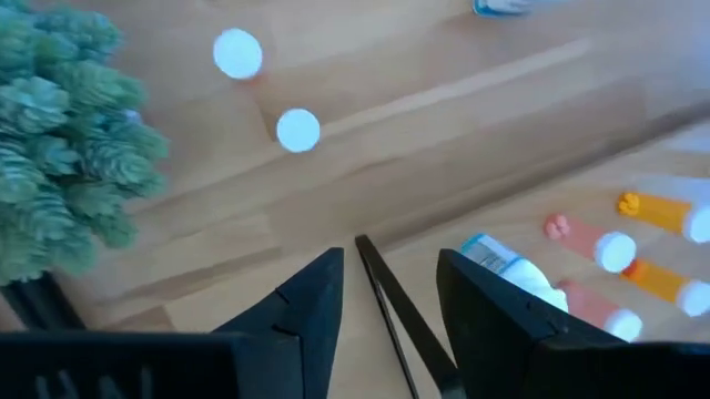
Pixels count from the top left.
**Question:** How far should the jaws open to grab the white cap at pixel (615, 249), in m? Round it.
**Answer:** 0.03

